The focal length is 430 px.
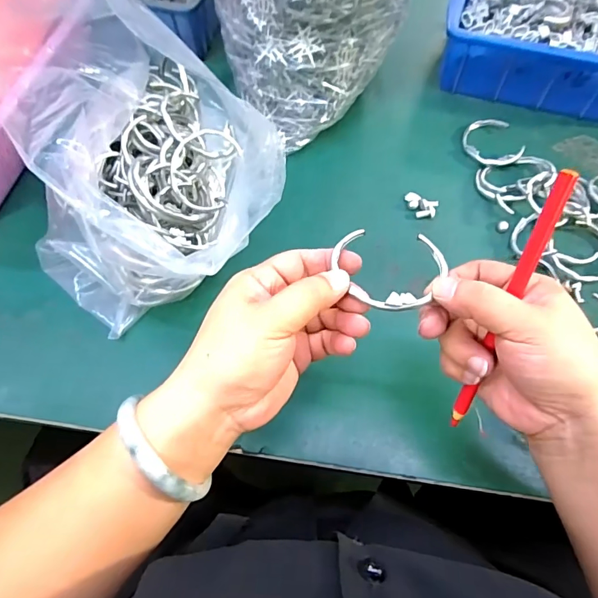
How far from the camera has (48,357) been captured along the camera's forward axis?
361 millimetres

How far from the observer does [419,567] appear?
8.00 inches

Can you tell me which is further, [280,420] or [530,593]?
[280,420]

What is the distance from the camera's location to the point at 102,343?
367 mm

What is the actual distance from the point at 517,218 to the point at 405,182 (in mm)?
112

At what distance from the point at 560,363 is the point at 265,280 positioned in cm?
15.8

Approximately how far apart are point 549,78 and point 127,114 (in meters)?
0.42

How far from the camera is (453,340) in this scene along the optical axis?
25.3 centimetres

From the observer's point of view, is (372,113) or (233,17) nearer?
(233,17)

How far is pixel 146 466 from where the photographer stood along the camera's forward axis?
0.21 m

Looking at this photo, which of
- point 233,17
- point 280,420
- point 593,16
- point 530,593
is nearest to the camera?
point 530,593

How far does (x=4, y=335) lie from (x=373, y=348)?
0.31 m

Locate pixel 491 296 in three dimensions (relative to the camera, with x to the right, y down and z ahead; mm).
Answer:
(99, -1, 219)

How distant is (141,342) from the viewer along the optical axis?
37.5 centimetres

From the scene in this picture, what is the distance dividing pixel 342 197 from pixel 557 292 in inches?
9.54

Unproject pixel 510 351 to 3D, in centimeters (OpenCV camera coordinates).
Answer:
(10.8, 2.7, 21.7)

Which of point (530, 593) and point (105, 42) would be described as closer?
point (530, 593)

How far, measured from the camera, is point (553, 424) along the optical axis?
22.0cm

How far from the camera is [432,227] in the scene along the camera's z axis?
0.41m

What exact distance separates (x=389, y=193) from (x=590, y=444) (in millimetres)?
286

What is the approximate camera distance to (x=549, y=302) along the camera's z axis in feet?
0.75

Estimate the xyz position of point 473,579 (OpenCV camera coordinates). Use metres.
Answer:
(0.082, 0.132, 0.201)

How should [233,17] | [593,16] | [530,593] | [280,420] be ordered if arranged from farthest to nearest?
[593,16], [233,17], [280,420], [530,593]
